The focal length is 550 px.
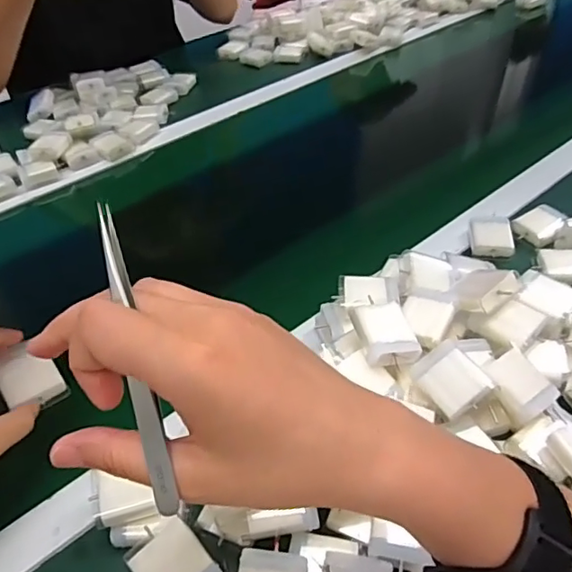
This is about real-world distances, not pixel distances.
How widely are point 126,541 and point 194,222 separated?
74.5 centimetres

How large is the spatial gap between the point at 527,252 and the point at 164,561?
1.460 ft

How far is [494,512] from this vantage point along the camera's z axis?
0.772 feet

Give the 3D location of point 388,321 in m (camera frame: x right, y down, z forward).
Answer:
(0.079, 0.028, 0.423)

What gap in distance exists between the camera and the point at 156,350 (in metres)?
0.187

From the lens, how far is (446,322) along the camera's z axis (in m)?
0.437

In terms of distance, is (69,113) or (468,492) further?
(69,113)

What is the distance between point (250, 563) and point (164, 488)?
16.2 centimetres

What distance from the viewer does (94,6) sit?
36.53 inches

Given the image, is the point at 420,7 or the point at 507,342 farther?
the point at 420,7

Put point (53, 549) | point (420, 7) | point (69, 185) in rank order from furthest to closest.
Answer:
point (420, 7), point (69, 185), point (53, 549)

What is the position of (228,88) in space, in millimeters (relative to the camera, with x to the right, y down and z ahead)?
(-97, -336, 932)

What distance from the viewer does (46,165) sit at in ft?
2.381

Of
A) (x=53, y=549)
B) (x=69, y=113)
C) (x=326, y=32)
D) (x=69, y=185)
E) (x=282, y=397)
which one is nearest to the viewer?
(x=282, y=397)

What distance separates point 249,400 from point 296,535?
210 mm

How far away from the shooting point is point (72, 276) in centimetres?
100.5

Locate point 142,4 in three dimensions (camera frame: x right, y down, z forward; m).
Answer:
(-0.262, -0.513, 0.998)

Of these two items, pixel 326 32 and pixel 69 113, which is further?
pixel 326 32

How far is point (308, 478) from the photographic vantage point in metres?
0.200

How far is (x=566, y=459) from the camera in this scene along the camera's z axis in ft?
1.180

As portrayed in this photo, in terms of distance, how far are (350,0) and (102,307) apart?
1068mm

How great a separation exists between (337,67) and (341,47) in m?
0.051

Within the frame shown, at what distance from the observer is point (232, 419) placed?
0.192 meters
